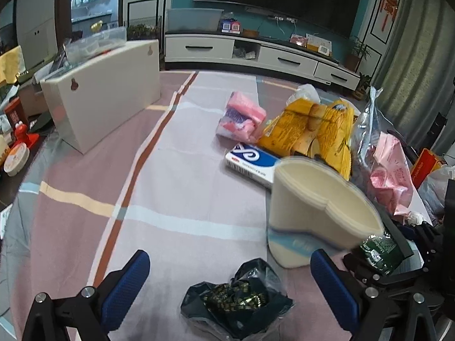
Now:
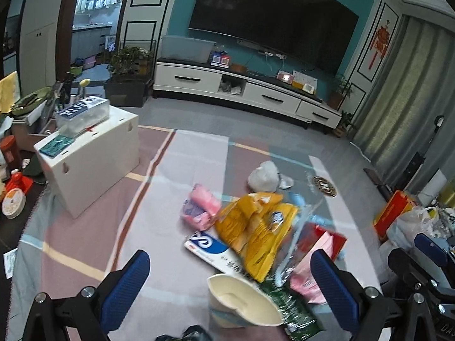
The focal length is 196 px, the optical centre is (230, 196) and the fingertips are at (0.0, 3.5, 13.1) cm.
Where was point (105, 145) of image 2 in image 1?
[122, 67]
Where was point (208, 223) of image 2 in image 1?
[253, 134]
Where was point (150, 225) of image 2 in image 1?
[177, 148]
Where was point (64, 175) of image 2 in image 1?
[73, 93]
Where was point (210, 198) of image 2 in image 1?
[252, 104]
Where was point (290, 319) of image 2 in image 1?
[371, 245]
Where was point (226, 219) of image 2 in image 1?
[275, 130]
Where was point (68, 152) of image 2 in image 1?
[79, 68]
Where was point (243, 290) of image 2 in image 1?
[330, 185]
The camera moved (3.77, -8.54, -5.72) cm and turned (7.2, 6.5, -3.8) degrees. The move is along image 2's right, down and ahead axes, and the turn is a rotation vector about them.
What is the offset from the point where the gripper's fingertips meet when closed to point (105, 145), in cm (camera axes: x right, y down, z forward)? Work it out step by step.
In image 1: (122, 67)
Lens distortion: too large to triangulate
Depth ≈ 25.4 cm
Right of the camera ≈ -19.7 cm
Down from the camera ≈ -8.1 cm
From the fingertips = (right, down, depth) − fingertips = (-19.7, -8.1, 25.4) − (0.0, 3.5, 13.1) = (-19.7, -11.6, 12.3) cm
Would closing now pinch that exact spot? no
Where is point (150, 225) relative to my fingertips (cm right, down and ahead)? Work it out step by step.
In image 1: (177, 148)
Lens distortion: too large to triangulate
Depth ≈ 29.2 cm
Right of the camera ≈ -12.9 cm
Down from the camera ≈ 4.6 cm
From the fingertips = (right, down, depth) − fingertips = (-12.9, 4.6, 29.2) − (0.0, 3.5, 13.1) = (-12.9, 1.1, 16.1) cm
Would closing now pinch that exact spot? no
